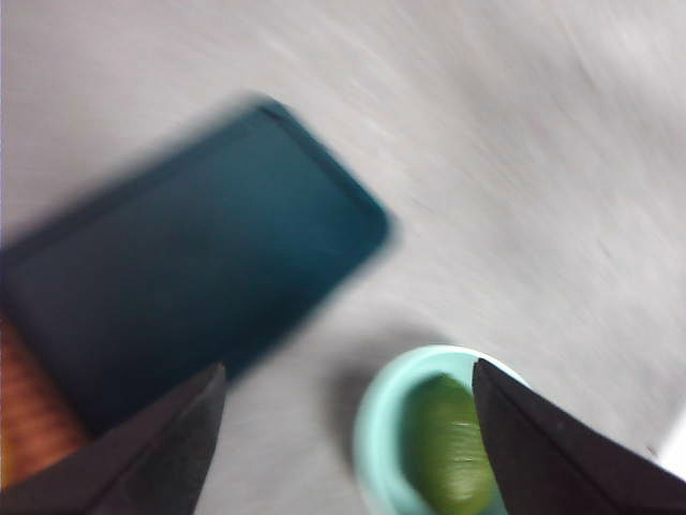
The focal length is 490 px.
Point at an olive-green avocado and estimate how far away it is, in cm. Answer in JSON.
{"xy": [450, 444], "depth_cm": 28.3}
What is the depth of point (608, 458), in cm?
7.7
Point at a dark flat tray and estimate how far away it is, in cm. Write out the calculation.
Pixel: (183, 269)
Endpoints: (36, 356), (354, 177)
Size in pixels = √((354 − 36)² + (356 − 177)²) = 365 px
Actual size ≈ 24.2 cm
Distance from the camera = focal length × actual size / size in pixels = 490 × 24.2 / 365 = 32.5 cm
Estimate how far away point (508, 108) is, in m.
0.45
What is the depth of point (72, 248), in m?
0.32
